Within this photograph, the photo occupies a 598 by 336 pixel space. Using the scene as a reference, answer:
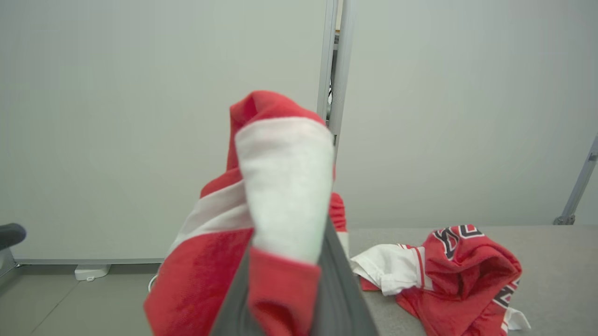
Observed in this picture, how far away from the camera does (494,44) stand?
0.643 metres

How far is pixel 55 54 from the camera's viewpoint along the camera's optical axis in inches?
20.44

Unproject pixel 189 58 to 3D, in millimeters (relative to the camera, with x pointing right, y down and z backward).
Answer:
(-267, -273, -566)

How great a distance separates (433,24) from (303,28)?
357mm

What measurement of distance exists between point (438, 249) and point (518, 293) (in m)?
0.176

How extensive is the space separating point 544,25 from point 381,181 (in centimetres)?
68.5

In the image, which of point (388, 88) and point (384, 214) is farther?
point (384, 214)

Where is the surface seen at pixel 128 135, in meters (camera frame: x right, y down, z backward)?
(-0.452, -0.085, -0.606)

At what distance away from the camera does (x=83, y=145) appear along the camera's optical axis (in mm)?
597

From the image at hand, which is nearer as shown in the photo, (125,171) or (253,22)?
(253,22)

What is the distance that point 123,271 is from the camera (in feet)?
2.531

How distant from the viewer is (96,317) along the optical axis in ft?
1.987

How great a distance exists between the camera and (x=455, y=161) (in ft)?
2.508

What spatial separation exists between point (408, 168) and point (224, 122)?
59.7 centimetres

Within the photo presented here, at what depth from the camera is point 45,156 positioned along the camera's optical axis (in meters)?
0.590

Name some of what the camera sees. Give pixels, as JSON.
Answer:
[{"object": "garment", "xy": [280, 186]}]

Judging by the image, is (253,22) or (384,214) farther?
(384,214)

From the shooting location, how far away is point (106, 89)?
22.10 inches
